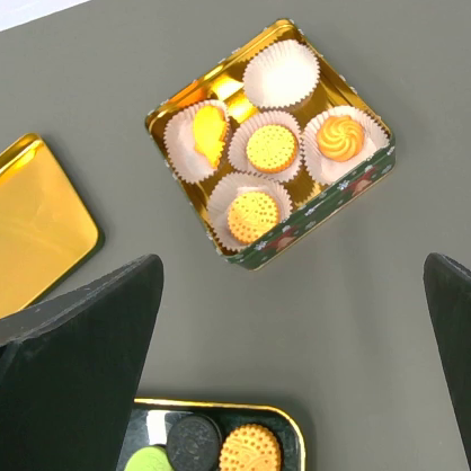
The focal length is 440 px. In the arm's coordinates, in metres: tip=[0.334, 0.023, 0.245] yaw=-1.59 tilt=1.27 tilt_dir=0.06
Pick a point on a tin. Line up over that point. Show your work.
Tin: pixel (314, 218)
Spot straight below the gripper: (363, 332)
Gap right in the picture ≈ -0.034 m
Gap up in the picture ≈ 0.093 m
Picture right, in the arm's axes = (cos(yaw), sin(yaw)) = (cos(-1.59), sin(-1.59)) = (-0.019, -1.000)
Picture up, in the arm's axes = (-sin(yaw), cos(yaw)) = (1.000, -0.019)
Move = gap right × picture right + gap up × picture up = -0.034 × (-0.019, -1.000) + 0.093 × (1.000, -0.019) = (0.094, 0.032) m
Target = tip + move = (0.334, 0.023) + (0.094, 0.032) = (0.428, 0.055) m
Distance to move = √(0.094² + 0.032²) = 0.099 m
Lined up already (within 0.02 m)? 0.099 ≥ 0.02, so no
